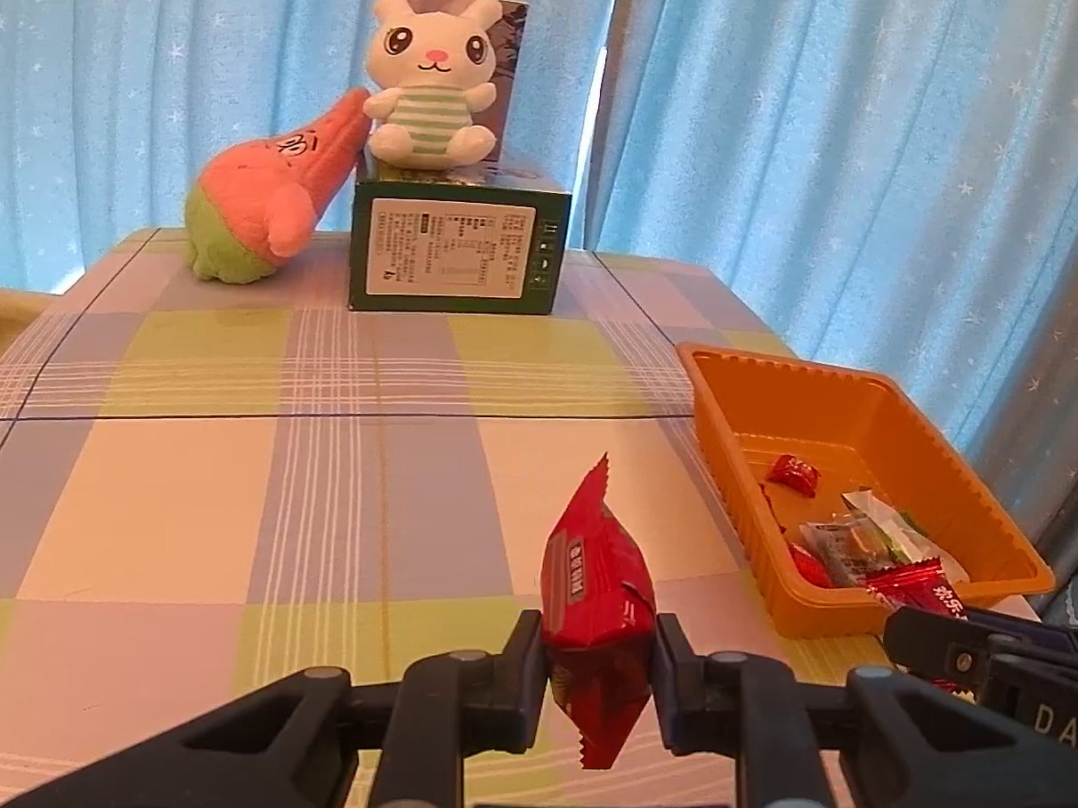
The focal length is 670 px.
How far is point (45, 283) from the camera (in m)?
0.934
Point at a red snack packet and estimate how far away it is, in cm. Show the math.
Pixel: (595, 586)
Opposite edges: (540, 612), (656, 612)
Size in pixels = 656 − 540 = 116 px
True size ≈ 2.3 cm
Depth = focal length × true size / size in pixels = 670 × 2.3 / 116 = 13.3 cm
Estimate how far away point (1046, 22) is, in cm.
68.8
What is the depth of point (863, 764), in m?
0.082
